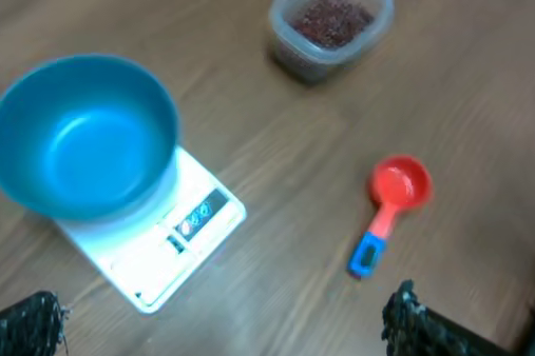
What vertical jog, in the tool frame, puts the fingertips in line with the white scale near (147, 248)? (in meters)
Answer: 0.137 meters down
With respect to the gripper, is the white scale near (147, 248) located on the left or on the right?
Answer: left
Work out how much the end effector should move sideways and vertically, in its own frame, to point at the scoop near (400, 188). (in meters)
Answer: 0.209 meters to the right and 0.106 meters down
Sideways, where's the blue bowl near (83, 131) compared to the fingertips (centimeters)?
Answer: 15.6 centimeters to the left
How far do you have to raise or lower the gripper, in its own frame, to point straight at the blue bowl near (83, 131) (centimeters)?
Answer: 3.3 centimeters down
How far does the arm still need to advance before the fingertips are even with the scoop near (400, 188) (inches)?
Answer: 11.9 inches
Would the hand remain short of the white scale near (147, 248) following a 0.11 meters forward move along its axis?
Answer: yes
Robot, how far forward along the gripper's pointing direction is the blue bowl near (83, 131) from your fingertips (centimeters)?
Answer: 29.0 centimeters
